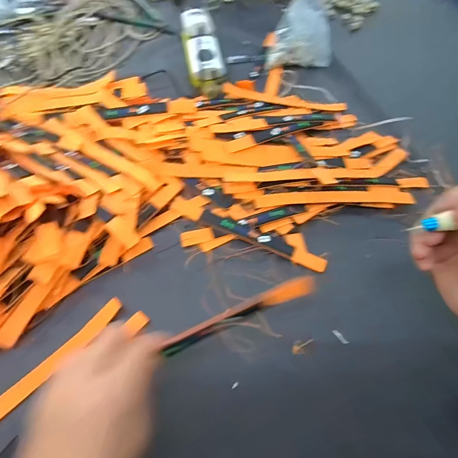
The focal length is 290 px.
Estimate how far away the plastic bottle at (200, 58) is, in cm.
56.2
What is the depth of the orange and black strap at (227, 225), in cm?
39.4
